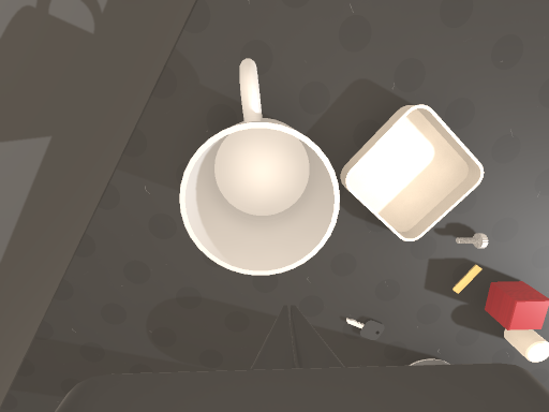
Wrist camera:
What's the spatial distance between the block near (517, 305) and the key near (368, 327)? No need to be exact. Spell it out. Answer: Fourteen centimetres
Which one is closer up, the mug near (258, 192) or the key near (368, 327)? Answer: The mug
What depth does the camera see the bolt near (475, 240) at? No need to be exact. Spell it out. Answer: Twenty-eight centimetres
the camera and the spot at (119, 181) less than 40 centimetres apart? (Y/N) Answer: Y
